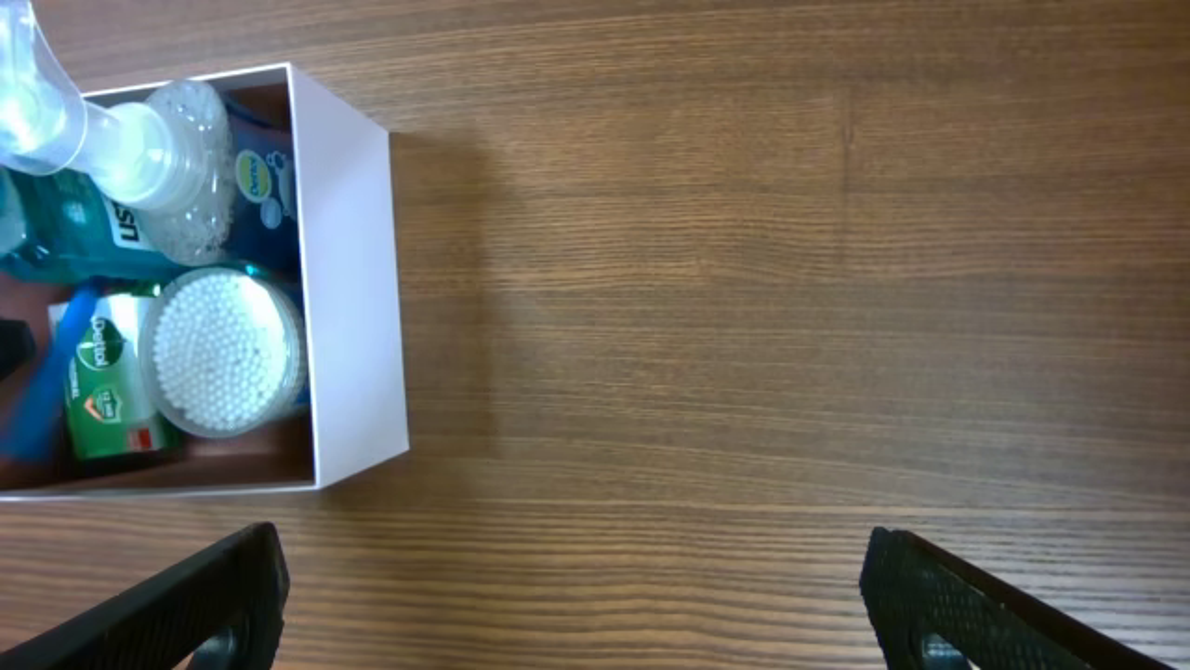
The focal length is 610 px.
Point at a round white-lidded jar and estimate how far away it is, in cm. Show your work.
Location: (225, 371)
Endpoints: (224, 268), (224, 436)
Apparent span = 436 - 268 = 168 px
True span ≈ 8.0 cm
Depth = focal length * true span / apparent span = 610 * 8.0 / 168 = 29.0 cm
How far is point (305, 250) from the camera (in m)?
0.266
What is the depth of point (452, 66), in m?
0.351
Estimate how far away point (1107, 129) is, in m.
0.301
